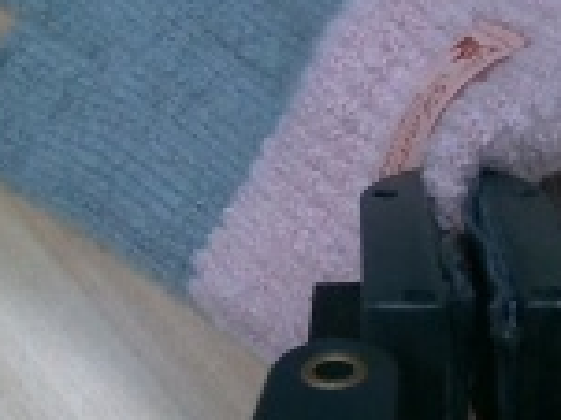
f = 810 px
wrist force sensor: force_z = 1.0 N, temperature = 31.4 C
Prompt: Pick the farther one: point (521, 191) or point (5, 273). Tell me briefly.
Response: Point (5, 273) sits farther back.

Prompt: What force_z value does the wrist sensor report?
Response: 1.0 N

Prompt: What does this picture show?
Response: A black gripper is pinching a fuzzy pale pink fabric with a small tag, which lies next to blue fabric on a light wooden surface.

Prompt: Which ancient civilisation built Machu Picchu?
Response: The Inca

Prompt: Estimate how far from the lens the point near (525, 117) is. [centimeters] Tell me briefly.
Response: About 9.8 centimeters from the camera.

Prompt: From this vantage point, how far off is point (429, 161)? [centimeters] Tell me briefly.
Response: Roughly 10.5 centimeters.

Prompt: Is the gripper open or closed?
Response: The gripper is mostly closed, with fabric pinched between its jaws.

